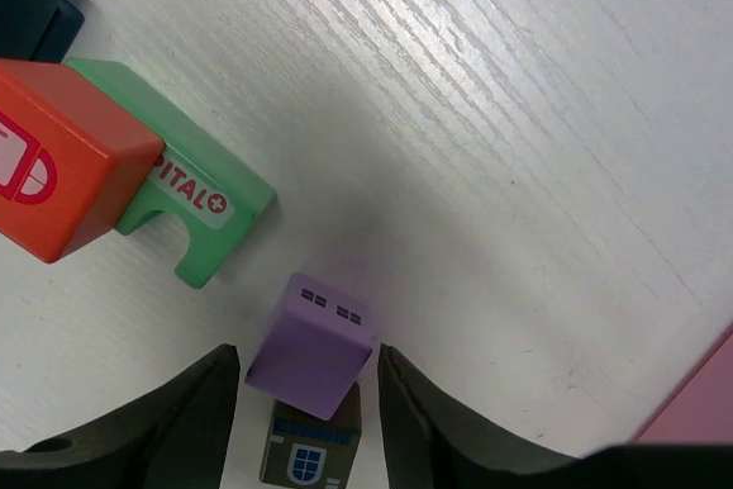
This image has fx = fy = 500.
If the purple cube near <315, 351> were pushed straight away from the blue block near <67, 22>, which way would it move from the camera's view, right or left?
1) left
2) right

2)

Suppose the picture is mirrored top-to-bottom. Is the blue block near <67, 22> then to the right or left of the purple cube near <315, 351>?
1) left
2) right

1)

